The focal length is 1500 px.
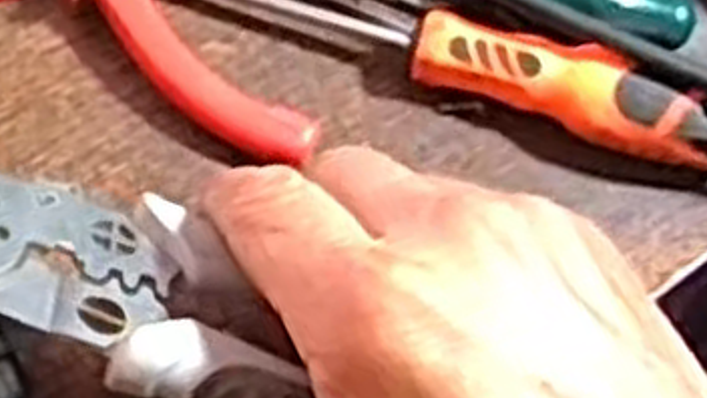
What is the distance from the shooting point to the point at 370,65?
42.9 cm

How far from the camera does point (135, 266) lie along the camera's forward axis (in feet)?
1.09

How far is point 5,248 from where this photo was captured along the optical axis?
318mm

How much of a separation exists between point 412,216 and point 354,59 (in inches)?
4.88

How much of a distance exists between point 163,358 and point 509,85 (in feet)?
0.48

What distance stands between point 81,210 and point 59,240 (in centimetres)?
1.2

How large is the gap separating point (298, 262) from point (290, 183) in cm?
2.6

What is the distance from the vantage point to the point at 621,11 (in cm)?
42.5

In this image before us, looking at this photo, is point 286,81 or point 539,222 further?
point 286,81

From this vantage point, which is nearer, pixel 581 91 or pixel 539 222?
pixel 539 222

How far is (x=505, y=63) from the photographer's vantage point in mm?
413

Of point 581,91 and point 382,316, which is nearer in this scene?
point 382,316

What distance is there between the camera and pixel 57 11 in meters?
0.42

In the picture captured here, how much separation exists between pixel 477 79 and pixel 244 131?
6.6 centimetres

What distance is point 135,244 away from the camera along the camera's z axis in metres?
0.34

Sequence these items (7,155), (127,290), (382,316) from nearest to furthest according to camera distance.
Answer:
(382,316)
(127,290)
(7,155)

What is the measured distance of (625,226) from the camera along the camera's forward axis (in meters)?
0.42

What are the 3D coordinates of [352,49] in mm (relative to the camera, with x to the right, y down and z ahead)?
(0, -43, 432)

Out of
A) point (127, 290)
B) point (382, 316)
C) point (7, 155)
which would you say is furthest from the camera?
point (7, 155)

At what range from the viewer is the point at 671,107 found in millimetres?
406

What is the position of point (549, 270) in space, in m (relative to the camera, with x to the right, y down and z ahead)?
(0.040, 0.015, 0.310)

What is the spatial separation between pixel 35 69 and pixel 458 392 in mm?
181

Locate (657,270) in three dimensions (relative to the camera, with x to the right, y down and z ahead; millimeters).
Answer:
(83, 20, 416)
